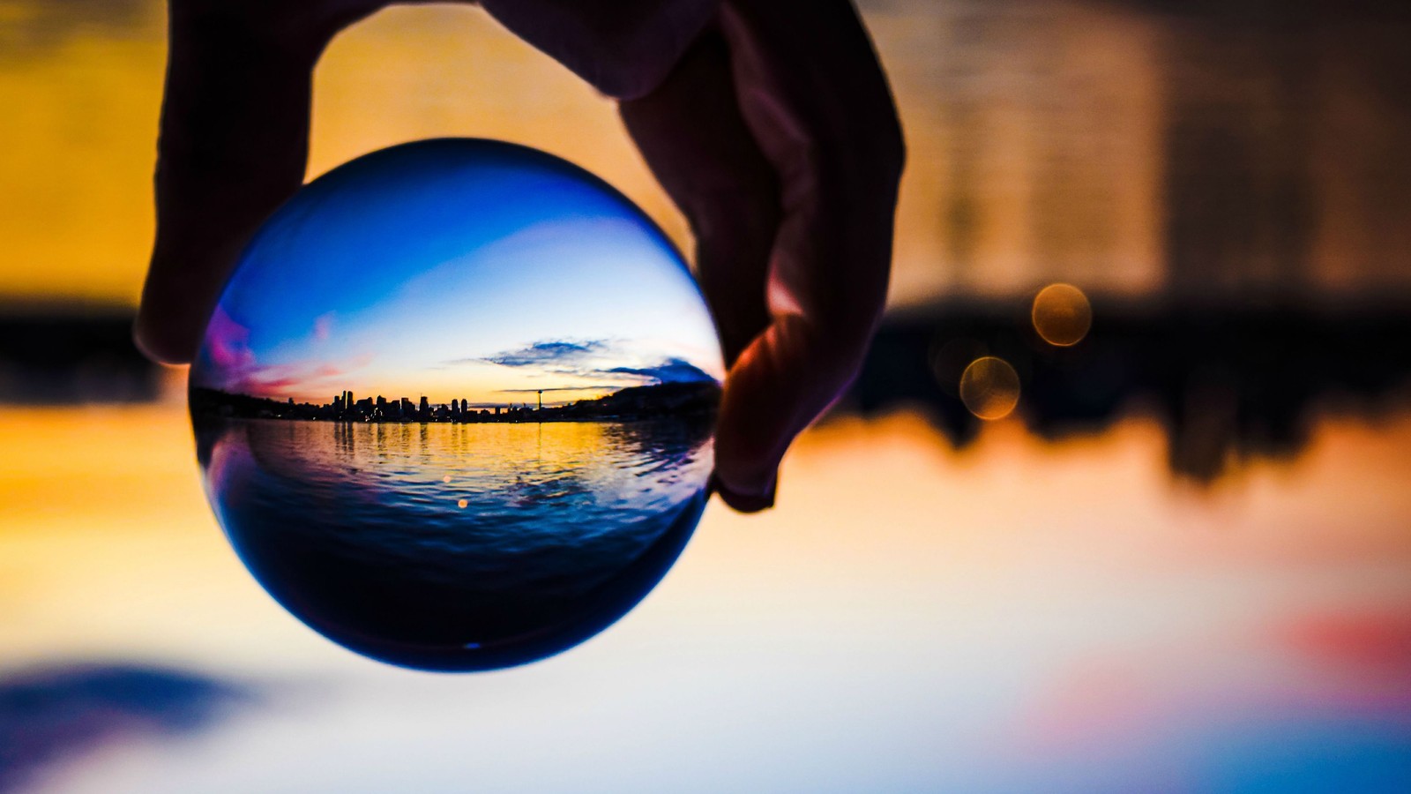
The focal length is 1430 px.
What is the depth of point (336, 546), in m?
0.215
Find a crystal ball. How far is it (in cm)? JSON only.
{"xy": [456, 406], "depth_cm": 20.3}
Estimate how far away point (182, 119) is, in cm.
26.9
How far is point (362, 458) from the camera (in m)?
0.205
